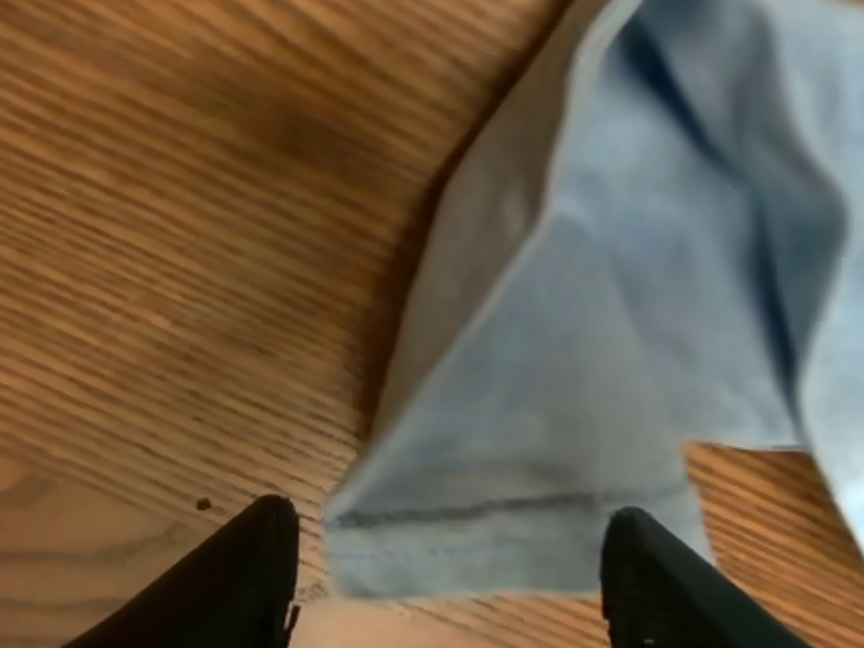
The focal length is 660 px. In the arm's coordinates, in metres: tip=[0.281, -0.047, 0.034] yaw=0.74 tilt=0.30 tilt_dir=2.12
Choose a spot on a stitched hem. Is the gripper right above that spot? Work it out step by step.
Stitched hem: pixel (484, 521)
Spot straight below the gripper: (443, 477)
Error right in the picture: about 0.007 m
Error up in the picture: about -0.007 m
Picture right, in the arm's axes = (cos(yaw), sin(yaw)) = (cos(0.74), sin(0.74)) = (0.738, 0.674)
Picture up, in the arm's axes = (-sin(yaw), cos(yaw)) = (-0.674, 0.738)
Move = error right * picture right + error up * picture up = 0.007 * (0.738, 0.674) + (-0.007) * (-0.674, 0.738) = (0.010, 0.000) m
Goal = tip + move = (0.281, -0.047) + (0.010, 0.000) = (0.291, -0.047) m
Length of the move = sqrt(0.010^2 + 0.000^2) = 0.010 m
Lined up (within 0.02 m)? 0.010 < 0.02, so yes
